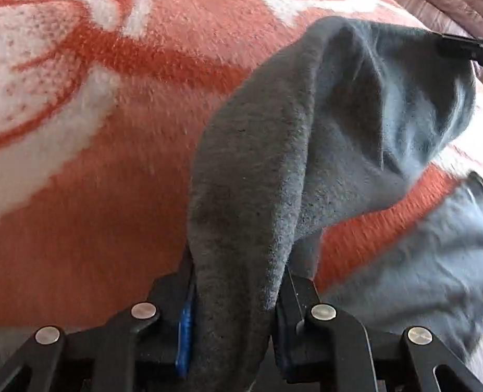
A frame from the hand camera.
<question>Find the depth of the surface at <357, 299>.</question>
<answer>The estimated depth of the surface at <357, 299> from the camera is 8.3 in.</answer>
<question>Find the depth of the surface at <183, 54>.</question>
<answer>The estimated depth of the surface at <183, 54> from the camera is 10.6 in.</answer>
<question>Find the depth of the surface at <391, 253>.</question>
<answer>The estimated depth of the surface at <391, 253> from the camera is 9.2 in.</answer>
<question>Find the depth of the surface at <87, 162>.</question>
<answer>The estimated depth of the surface at <87, 162> from the camera is 8.5 in.</answer>
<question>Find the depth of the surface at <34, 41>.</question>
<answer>The estimated depth of the surface at <34, 41> from the camera is 9.2 in.</answer>
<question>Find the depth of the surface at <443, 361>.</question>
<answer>The estimated depth of the surface at <443, 361> from the camera is 2.2 in.</answer>
